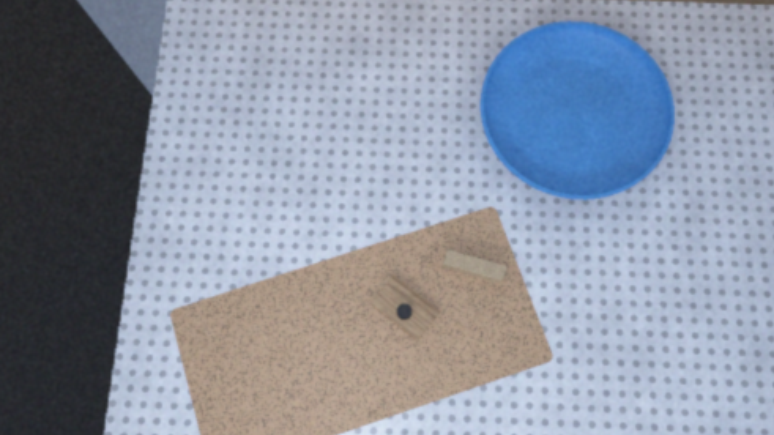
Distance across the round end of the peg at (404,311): 19 millimetres
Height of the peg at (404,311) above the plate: 10 millimetres
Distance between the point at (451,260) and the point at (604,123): 280 millimetres
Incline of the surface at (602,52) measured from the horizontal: 26 deg
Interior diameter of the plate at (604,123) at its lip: 238 millimetres
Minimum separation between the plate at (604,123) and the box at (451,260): 104 millimetres
